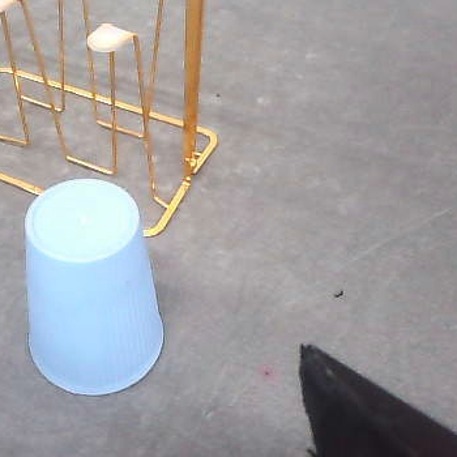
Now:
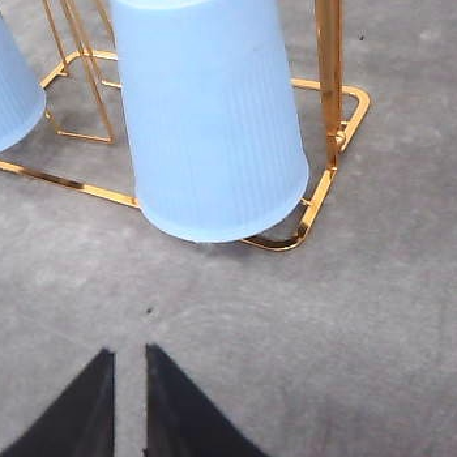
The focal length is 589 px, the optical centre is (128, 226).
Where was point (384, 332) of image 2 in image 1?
[205, 293]
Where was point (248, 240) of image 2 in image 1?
hidden
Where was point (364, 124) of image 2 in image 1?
[212, 156]
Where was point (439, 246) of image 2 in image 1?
[247, 242]
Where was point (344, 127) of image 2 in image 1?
[197, 156]
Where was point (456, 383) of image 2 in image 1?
[244, 326]
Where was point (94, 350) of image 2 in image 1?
[3, 295]
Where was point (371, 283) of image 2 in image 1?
[201, 262]
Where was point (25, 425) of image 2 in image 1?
out of view
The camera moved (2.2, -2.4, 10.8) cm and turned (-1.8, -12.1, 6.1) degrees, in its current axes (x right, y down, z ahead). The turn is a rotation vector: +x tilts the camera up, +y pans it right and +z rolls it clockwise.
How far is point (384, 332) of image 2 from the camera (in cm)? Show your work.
Match in image 1: (205, 293)
Lens distortion: small
With the camera's turn undone = (205, 293) rotated by (1.8, 12.1, -6.1) degrees = (343, 262)
Parallax in y = 262 - 332 = -70 px
Pixels from centre = 262 - 226 = 36 px
Depth = (focal length · move down - pixels from centre · move ahead) / parallax = (589 · (-2.4) - 36 · 10.8) / (-70) = (-1413.6 - 388.8) / (-70) = -1802.4 / (-70) = 25.7 cm
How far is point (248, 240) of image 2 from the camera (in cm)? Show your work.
Match in image 1: hidden, so can't triangulate
Depth by eye ≈ 30.6 cm
